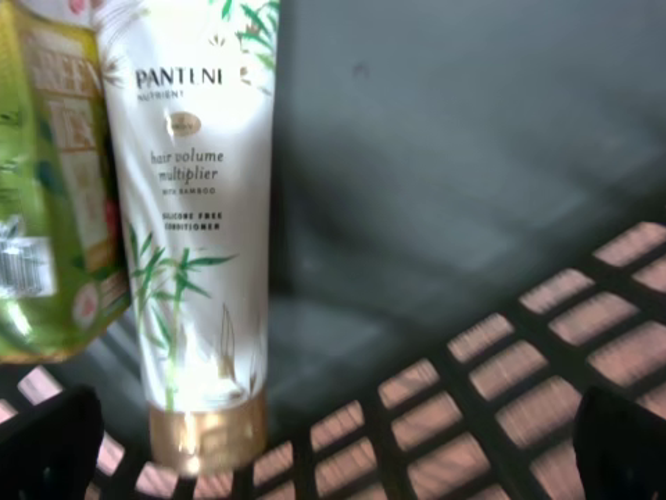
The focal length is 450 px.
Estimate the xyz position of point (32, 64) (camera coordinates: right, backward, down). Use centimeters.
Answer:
(-9.2, -13.6, -5.7)

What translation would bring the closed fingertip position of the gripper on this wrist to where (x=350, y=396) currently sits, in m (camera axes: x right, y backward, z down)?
(0.009, -0.110, 0.033)

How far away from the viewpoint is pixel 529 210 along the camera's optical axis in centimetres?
20.2

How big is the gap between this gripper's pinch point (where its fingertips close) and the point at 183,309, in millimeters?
84

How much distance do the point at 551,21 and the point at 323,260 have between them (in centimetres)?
13.8

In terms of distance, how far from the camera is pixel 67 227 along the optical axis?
146mm

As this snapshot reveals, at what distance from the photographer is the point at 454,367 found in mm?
183

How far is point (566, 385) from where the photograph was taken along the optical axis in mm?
147

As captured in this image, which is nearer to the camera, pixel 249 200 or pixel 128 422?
pixel 249 200

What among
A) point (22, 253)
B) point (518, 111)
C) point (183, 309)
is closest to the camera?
point (22, 253)

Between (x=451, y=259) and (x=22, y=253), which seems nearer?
(x=22, y=253)

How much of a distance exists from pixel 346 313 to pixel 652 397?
0.118 meters

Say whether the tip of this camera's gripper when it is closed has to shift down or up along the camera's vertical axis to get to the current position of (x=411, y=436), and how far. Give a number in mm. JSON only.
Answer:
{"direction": "down", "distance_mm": 36}

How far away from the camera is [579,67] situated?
19.0 centimetres

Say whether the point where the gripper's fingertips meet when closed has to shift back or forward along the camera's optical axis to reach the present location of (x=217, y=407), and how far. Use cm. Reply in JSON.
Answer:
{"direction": "forward", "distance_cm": 7.2}

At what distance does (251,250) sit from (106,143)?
7.2cm

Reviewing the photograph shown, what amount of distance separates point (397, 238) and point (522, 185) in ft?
0.197

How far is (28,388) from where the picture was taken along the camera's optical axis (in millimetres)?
177

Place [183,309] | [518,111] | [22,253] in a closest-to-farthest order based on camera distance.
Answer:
1. [22,253]
2. [183,309]
3. [518,111]

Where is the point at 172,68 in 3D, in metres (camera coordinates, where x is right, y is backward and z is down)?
(-0.055, -0.153, -0.062)

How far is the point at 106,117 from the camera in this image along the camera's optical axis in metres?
0.173

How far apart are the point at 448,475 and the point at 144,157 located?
0.148 metres

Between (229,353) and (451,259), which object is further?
(451,259)

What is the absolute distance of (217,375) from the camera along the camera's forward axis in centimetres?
16.5

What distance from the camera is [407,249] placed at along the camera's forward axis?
8.00 inches

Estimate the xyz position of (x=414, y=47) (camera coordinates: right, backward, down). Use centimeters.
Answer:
(3.3, -18.4, -8.3)

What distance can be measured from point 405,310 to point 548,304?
2.37 inches
